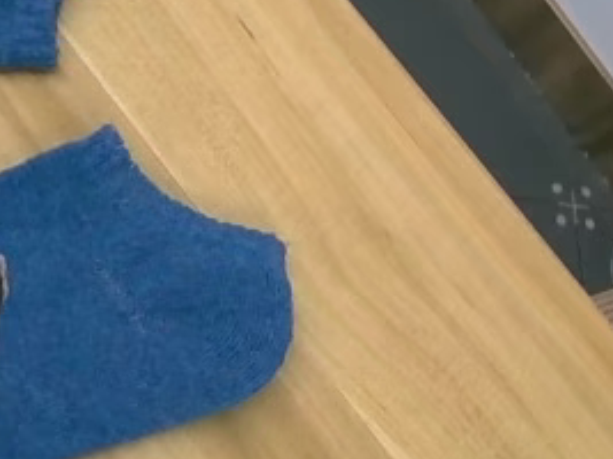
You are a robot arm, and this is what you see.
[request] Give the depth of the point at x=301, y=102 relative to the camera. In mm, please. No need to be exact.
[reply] 304
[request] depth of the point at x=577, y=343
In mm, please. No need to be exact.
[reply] 317
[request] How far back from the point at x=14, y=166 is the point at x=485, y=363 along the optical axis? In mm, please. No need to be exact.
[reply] 44
